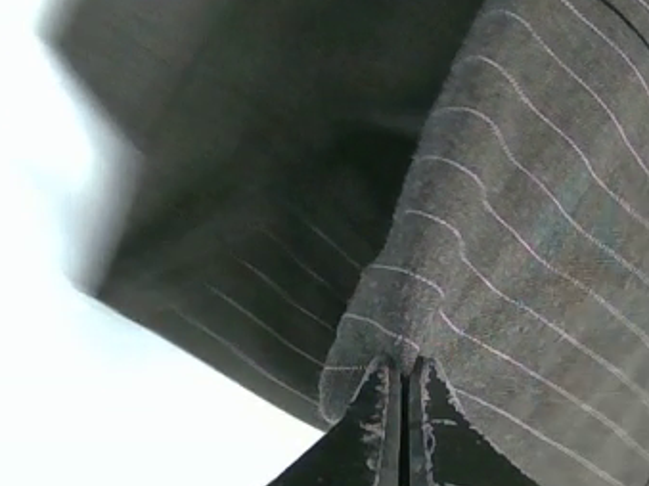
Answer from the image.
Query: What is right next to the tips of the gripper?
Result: A fold of grey striped fabric.
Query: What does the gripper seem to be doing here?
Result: It seems to be gripping or handling a piece of striped fabric.
Query: Between the cloth @ column 600, row 245 and pixel column 182, row 253, which is nearer the lens?
Result: The cloth @ column 600, row 245.
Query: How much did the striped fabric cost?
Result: I can't tell the fabric's price from a photo.
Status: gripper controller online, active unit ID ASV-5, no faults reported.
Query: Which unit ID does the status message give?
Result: The status message gives the unit ID as ASV-5.
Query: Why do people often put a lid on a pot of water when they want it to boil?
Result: A lid keeps the heat in, so the water boils faster.
